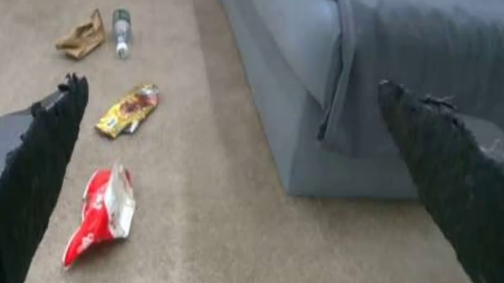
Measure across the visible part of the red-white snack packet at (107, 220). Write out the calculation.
Real size ≈ 8.1 cm
Edge pixels: (81, 212), (130, 228)
Size in the image = √((130 − 81)² + (228 − 212)²) = 52 px
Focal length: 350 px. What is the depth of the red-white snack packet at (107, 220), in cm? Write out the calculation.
Depth = focal length × real size ÷ size in the image = 350 × 8.1 ÷ 52 = 54.5 cm
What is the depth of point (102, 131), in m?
0.757
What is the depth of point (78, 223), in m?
0.578
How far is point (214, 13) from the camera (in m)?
1.347
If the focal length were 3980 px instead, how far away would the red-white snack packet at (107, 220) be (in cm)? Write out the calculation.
Depth = focal length × real size ÷ size in the image = 3980 × 8.1 ÷ 52 = 620.0 cm
